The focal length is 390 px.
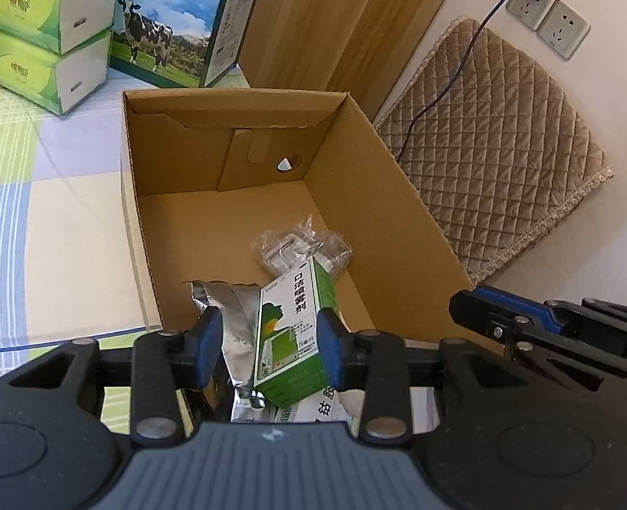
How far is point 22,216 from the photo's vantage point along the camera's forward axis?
0.971 feet

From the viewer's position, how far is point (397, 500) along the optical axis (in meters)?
0.048

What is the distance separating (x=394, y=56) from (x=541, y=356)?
2.733ft

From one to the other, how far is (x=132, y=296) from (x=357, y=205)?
8.86 inches

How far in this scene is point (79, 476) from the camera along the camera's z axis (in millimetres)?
44

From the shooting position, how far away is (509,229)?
63.7cm

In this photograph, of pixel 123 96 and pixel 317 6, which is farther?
pixel 317 6

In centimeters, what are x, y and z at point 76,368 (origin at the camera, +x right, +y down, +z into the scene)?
(-5.2, 2.7, 7.4)

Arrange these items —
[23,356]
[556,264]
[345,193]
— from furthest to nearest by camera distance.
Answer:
[556,264] → [345,193] → [23,356]

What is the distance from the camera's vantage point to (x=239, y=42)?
1.613 ft

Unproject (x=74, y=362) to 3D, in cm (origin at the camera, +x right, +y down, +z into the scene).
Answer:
(-5.4, 2.6, 7.7)

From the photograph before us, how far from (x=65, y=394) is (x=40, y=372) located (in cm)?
1.6

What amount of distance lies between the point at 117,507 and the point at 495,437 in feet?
0.198

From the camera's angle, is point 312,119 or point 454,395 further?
point 312,119

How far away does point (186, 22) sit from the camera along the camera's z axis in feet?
1.218

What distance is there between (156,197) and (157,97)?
4.84 inches

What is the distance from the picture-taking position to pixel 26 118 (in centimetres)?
34.7

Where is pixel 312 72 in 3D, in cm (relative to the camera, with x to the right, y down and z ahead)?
(0.4, -36.7, 73.4)

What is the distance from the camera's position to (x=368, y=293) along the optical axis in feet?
1.265

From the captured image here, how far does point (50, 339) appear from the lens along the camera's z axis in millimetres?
260

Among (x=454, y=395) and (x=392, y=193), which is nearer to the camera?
(x=454, y=395)

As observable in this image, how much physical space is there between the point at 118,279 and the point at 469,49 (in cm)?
69.4

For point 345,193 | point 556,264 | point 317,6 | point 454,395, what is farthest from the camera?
point 556,264
